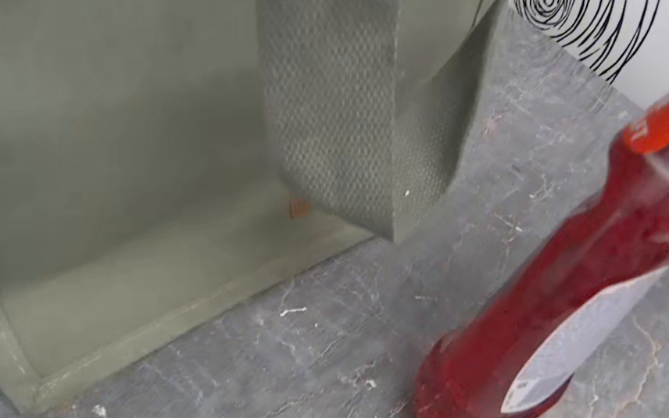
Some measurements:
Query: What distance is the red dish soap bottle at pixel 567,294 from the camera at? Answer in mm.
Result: approximately 174 millimeters
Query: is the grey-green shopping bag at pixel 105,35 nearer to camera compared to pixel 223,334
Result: yes
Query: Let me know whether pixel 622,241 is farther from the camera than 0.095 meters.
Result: yes
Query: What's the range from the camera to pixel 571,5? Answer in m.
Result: approximately 0.716 meters
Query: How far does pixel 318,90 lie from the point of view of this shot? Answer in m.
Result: approximately 0.152 meters
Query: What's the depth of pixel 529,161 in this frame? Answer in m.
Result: approximately 0.462 meters
